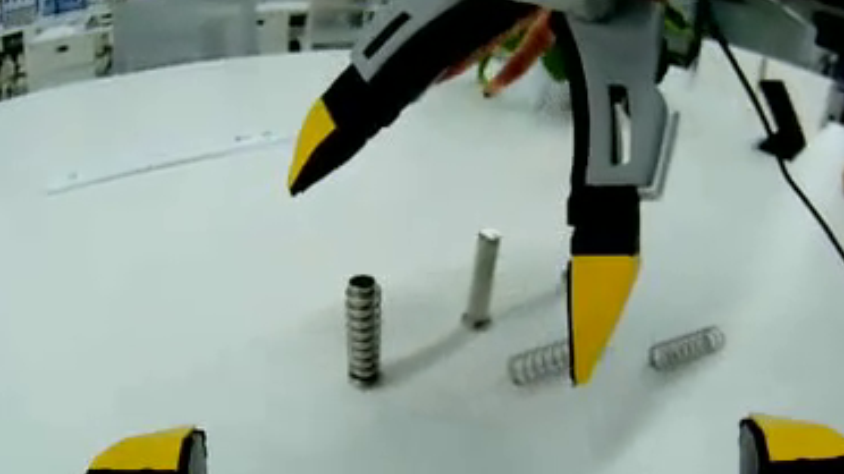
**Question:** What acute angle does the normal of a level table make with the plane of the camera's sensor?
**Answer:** approximately 30 degrees

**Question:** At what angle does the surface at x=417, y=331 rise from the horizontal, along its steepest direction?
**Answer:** approximately 0 degrees

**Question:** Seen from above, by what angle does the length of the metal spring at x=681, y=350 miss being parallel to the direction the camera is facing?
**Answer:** approximately 72 degrees

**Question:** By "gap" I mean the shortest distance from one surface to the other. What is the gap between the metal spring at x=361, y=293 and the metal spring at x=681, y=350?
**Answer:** approximately 14.5 centimeters

